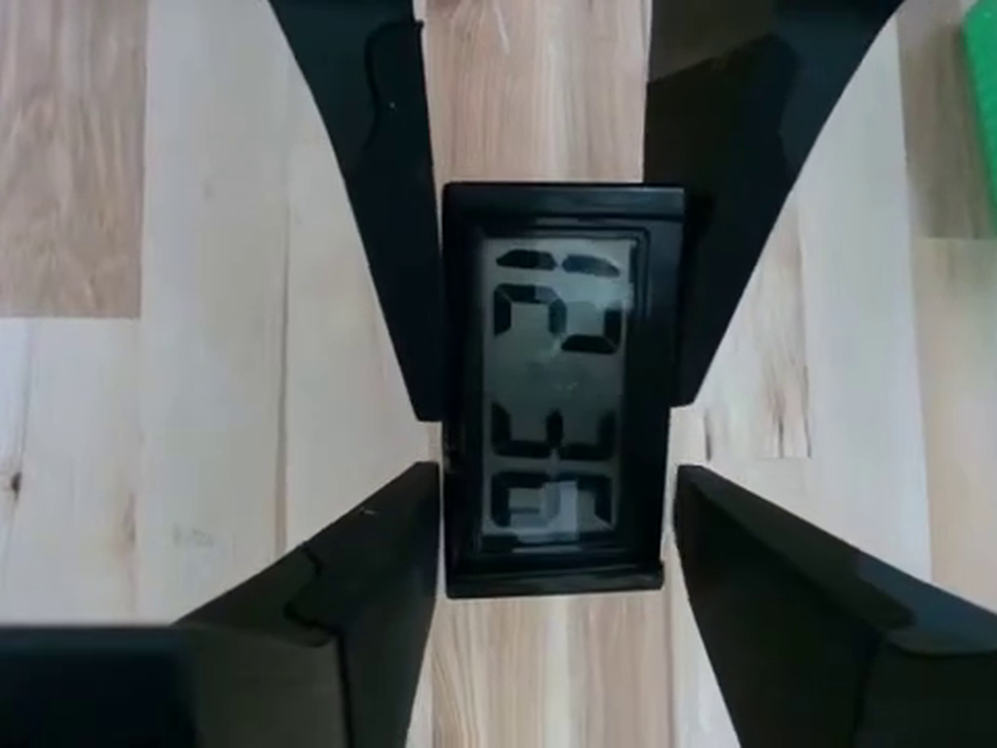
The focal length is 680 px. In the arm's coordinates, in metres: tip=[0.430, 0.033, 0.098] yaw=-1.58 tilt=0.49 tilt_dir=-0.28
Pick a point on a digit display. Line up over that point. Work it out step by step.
Digit display: at (561, 385)
Where the gripper would land: (561, 491)
Offset right in the picture: about -0.003 m
Offset up in the picture: about 0.015 m
Picture right, in the arm's axes = (cos(yaw), sin(yaw)) = (cos(-1.58), sin(-1.58)) = (-0.009, -1.000)
Picture up, in the arm's axes = (-sin(yaw), cos(yaw)) = (1.000, -0.009)
Move = offset right * picture right + offset up * picture up = -0.003 * (-0.009, -1.000) + 0.015 * (1.000, -0.009) = (0.015, 0.003) m
Target = tip + move = (0.430, 0.033) + (0.015, 0.003) = (0.445, 0.036) m
Length of the move = sqrt(0.015^2 + 0.003^2) = 0.015 m
Lined up already (within 0.02 m)? 0.015 < 0.02, so yes
